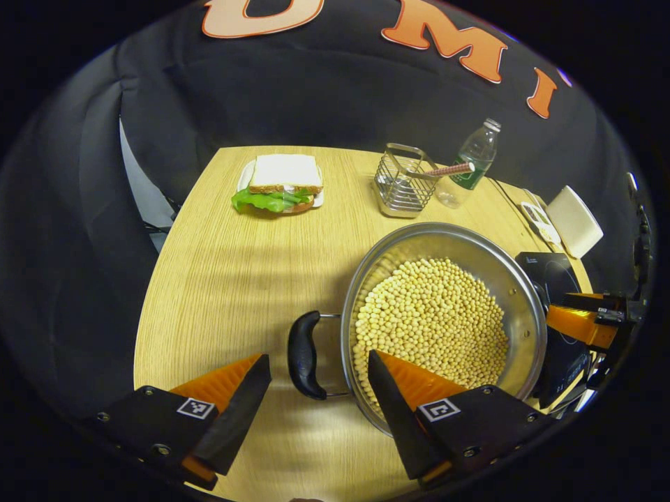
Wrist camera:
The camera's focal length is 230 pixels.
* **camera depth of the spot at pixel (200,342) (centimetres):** 20
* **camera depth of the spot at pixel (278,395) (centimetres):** 18
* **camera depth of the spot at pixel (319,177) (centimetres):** 34
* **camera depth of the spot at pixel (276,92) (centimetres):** 39
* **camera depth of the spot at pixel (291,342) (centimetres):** 15
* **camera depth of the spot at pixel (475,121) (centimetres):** 43
